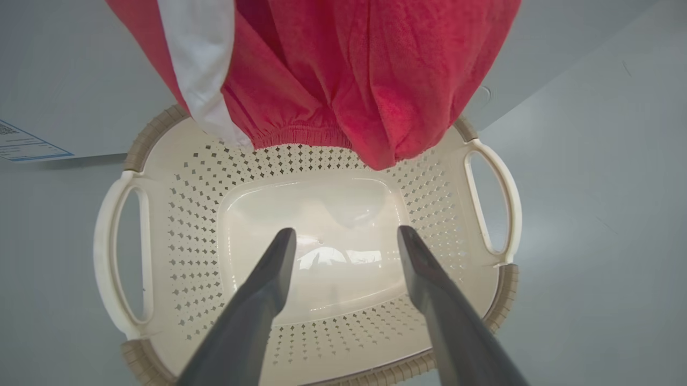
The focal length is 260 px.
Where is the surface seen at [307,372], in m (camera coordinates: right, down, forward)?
(-0.025, 0.116, 0.178)

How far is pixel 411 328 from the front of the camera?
19.8cm

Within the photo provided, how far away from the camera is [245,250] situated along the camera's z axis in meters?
0.26

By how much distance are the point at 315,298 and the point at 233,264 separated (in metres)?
0.09

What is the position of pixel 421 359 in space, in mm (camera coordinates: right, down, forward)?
(51, 102, 170)

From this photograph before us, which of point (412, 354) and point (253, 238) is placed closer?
point (412, 354)

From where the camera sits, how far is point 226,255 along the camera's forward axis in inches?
9.77

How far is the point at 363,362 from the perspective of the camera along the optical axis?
18.0cm

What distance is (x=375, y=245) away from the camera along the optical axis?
26.3cm

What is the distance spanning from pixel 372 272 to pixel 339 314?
0.164 feet

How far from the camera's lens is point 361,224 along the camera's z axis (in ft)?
0.89

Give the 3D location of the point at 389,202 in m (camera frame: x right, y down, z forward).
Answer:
(0.047, -0.002, 0.270)

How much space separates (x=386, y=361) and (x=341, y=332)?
4.8 cm

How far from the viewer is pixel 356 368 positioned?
17.6cm

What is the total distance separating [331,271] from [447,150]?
153 mm

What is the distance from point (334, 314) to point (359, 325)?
0.095 feet

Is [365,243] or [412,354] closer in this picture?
[412,354]

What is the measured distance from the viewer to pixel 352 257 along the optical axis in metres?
0.26

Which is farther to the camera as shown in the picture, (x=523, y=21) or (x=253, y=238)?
(x=253, y=238)

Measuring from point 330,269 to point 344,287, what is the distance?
0.02 meters

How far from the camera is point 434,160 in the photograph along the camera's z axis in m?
0.22
